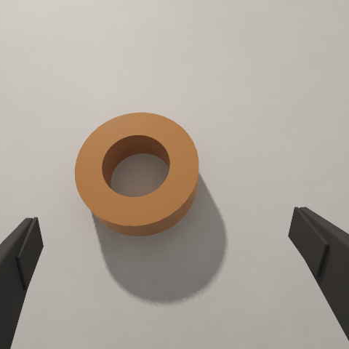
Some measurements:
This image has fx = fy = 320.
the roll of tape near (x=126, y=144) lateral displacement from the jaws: 1.5 centimetres to the left
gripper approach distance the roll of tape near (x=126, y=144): 5.9 centimetres
